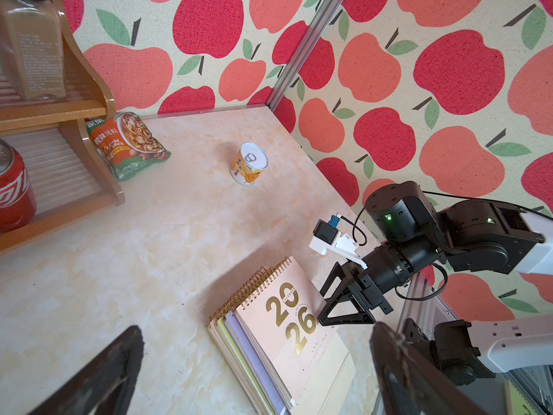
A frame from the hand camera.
- For the spot at pixel (503, 261) and the spot at pixel (431, 152), whose distance to the camera is larger?
- The spot at pixel (431, 152), by depth.
- distance from camera to the spot at pixel (157, 105), in mm?
- 526 mm or so.
- depth check: the spot at pixel (10, 277) vs the spot at pixel (454, 296), which is farther
- the spot at pixel (454, 296)
- Need depth of the spot at pixel (297, 121) from the camera. (Unit: mm)
- It's about 863 mm away.
- What's the range from the camera to the spot at pixel (391, 53), in mm?
- Its depth is about 646 mm.
